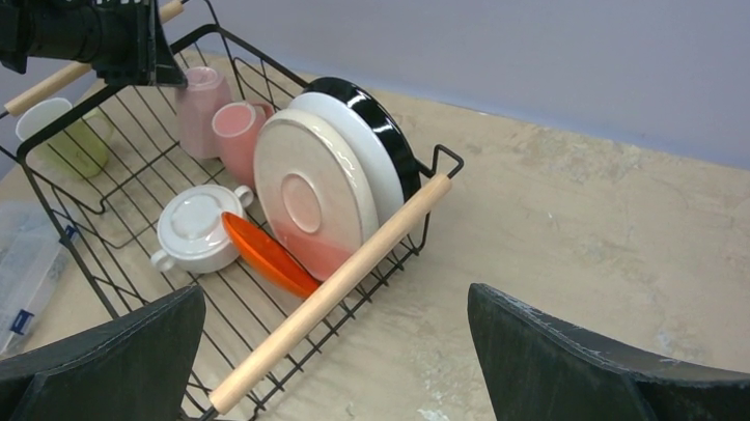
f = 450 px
Suppose a depth sensor read the wooden handle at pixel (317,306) as exactly as far away as the pink mug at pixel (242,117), and the reading for the pink mug was accurate. Was the reading for the wooden handle too low or too high?
too high

With two side-by-side cameras at this spot, which would have the smaller pixel offset between views: the wooden handle or the pink mug?
the pink mug

Reading the picture as a north-up map, is the pink mug further south than the wooden handle?
no

